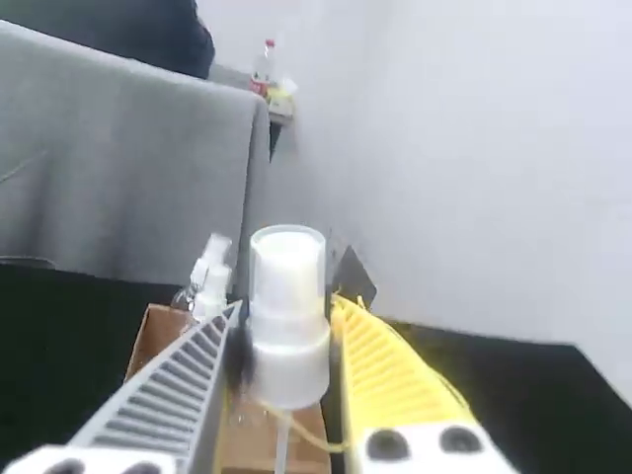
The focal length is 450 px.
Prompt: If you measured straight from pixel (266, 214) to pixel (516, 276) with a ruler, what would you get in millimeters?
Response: 570 mm

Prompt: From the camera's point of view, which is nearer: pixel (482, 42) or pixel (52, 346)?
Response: pixel (52, 346)

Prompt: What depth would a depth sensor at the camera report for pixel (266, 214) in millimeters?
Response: 809 mm

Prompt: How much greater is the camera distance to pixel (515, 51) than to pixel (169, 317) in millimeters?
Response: 651 mm

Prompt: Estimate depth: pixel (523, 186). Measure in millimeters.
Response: 998 mm

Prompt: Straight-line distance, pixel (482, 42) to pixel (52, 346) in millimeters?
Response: 1207 mm

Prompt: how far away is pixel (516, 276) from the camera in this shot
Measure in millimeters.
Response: 977 mm

